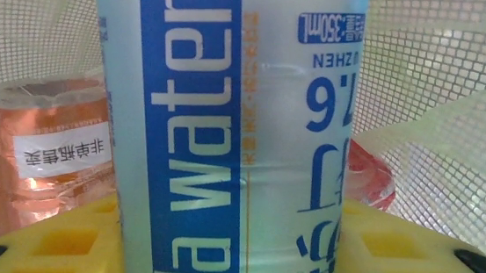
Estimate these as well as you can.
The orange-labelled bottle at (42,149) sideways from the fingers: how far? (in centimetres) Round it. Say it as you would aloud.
six centimetres to the left
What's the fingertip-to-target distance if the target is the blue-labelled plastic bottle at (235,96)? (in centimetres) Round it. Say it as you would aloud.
five centimetres
